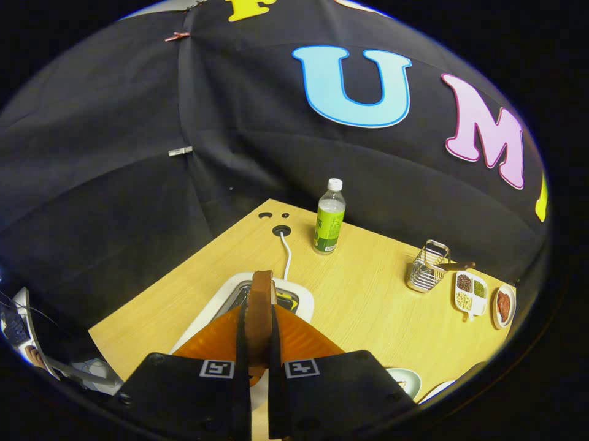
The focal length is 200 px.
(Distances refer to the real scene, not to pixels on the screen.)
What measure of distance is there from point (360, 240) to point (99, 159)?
0.89 m

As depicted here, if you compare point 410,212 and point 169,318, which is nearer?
point 169,318

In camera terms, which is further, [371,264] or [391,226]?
[391,226]

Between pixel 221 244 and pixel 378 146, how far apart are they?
21.57 inches

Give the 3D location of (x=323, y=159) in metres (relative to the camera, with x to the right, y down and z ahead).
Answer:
(0.096, -0.218, 0.601)

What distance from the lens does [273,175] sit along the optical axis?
745mm

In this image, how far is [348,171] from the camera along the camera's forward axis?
58.5 centimetres

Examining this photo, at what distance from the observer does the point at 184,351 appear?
0.07 metres

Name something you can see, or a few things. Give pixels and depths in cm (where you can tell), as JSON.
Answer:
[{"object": "light wooden desk", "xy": [365, 294], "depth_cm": 40.6}, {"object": "green-labelled bottle", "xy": [331, 218], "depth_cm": 45.4}, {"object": "white plate", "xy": [408, 378]}, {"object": "small white divided dish", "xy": [470, 293]}, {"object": "small oval dish", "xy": [504, 304]}, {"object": "white toaster", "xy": [231, 294], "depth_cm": 22.2}]

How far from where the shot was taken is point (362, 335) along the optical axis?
313 millimetres

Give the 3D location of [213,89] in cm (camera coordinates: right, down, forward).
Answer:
(-27.9, -59.5, 57.6)

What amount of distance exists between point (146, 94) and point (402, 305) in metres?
1.09

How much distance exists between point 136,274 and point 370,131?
1009 millimetres

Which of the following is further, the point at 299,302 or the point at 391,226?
the point at 391,226

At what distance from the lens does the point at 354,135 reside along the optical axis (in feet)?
1.67

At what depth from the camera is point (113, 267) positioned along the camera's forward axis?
0.50 m

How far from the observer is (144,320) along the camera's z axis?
0.28 meters

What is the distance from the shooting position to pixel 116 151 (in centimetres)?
44.5
